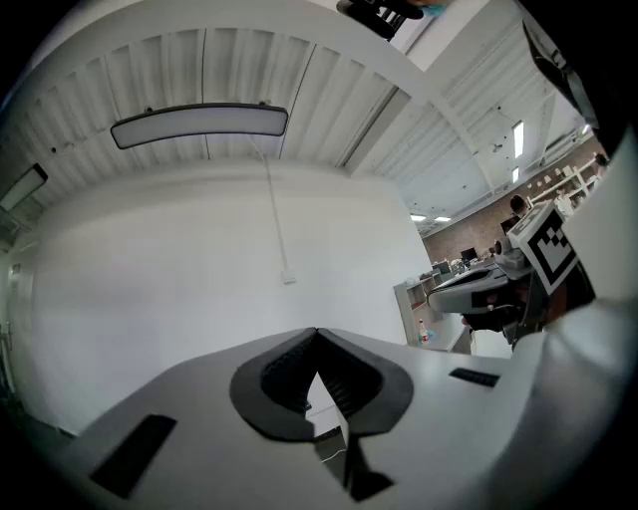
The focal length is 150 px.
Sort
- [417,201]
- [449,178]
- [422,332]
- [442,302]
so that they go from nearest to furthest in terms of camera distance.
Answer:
1. [442,302]
2. [422,332]
3. [449,178]
4. [417,201]

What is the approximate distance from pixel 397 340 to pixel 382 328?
9.34 inches

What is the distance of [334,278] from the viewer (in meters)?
1.185

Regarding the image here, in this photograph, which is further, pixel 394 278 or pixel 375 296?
pixel 394 278

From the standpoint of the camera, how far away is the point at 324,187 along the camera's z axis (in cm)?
151.4

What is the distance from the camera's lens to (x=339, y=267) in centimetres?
124.0

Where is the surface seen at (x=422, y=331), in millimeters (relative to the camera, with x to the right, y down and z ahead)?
(943, 700, 1117)

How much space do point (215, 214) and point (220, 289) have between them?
57.0cm

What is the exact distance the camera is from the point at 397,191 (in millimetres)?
2143

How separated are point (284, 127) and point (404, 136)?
5.149ft

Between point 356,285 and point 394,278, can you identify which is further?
point 394,278

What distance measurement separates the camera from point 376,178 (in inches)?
79.67

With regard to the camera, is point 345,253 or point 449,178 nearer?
point 345,253

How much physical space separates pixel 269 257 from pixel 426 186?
3.422 meters

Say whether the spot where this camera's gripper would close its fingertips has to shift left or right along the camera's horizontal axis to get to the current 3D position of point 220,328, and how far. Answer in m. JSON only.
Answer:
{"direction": "left", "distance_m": 0.607}

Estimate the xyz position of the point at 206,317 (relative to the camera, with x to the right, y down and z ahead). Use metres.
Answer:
(-0.688, 0.392, 0.768)

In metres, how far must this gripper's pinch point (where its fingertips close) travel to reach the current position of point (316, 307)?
0.998

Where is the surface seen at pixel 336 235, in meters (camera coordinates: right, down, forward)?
(0.166, -0.169, 1.344)

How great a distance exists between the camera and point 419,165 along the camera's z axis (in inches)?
79.05

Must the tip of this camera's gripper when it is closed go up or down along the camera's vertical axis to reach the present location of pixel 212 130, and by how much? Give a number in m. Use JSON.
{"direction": "up", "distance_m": 0.835}

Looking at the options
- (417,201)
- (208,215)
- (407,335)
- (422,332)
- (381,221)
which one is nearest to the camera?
(208,215)

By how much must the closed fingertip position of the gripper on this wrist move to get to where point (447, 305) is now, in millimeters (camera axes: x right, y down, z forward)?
(150, 9, 36)

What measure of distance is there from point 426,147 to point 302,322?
2715 mm

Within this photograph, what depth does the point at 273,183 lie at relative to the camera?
50.86 inches

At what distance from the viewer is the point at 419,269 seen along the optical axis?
5.521 ft

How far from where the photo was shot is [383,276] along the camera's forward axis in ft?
4.582

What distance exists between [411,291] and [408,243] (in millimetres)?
662
